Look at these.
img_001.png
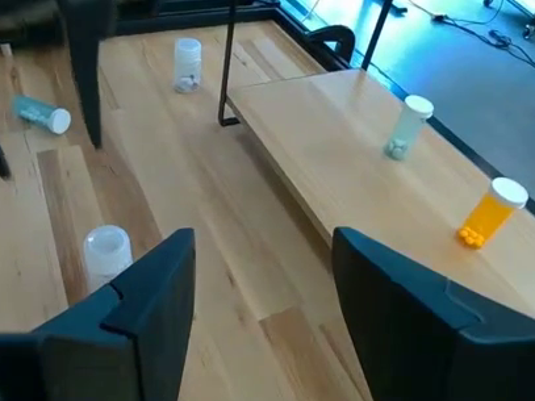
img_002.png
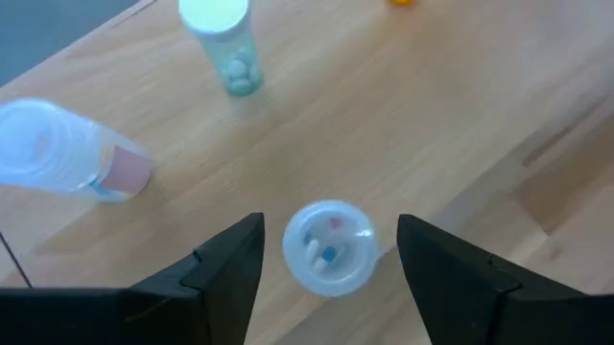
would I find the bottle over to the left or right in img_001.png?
Right
